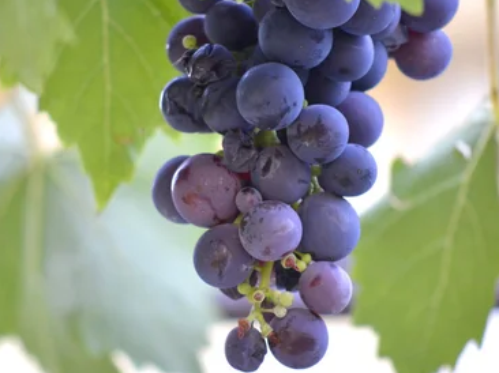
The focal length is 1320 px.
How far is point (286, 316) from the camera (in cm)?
33.7
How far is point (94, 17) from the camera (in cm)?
41.2
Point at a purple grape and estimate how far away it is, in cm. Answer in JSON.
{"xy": [318, 2], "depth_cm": 33.3}
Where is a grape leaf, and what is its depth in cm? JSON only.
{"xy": [115, 51], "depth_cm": 41.0}
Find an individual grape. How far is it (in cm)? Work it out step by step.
Position in the image: (205, 191)
Opposite edges: (192, 155), (217, 223)
Size in pixels = √((217 - 192)² + (223 - 155)²) = 72 px
Physical size ≈ 1.9 cm
Depth = focal length · physical size / size in pixels = 1320 · 1.9 / 72 = 34.8 cm
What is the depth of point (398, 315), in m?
0.464
